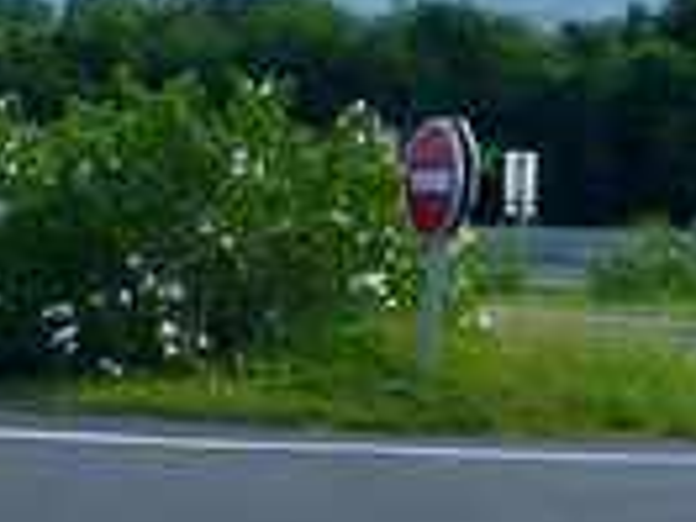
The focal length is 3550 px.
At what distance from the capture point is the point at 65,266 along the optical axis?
23693 millimetres

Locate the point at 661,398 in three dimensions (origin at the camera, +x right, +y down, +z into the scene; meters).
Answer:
(1.85, 0.81, 20.91)

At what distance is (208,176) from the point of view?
77.4 ft

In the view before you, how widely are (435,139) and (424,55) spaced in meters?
54.3

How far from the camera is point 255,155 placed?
23858 millimetres

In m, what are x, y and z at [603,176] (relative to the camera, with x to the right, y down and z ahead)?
(5.04, -1.66, 69.91)

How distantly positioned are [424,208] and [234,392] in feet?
6.26

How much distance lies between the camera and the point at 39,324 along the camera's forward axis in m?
23.7

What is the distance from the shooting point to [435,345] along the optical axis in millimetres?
21728

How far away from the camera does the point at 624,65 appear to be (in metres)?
70.1

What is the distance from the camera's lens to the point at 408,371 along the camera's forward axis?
21975mm

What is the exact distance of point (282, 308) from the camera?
2347 centimetres

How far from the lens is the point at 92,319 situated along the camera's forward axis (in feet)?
76.6

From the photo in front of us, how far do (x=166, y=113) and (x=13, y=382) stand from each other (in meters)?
2.06

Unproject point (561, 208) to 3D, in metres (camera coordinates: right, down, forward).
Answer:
(4.26, -1.05, 70.73)
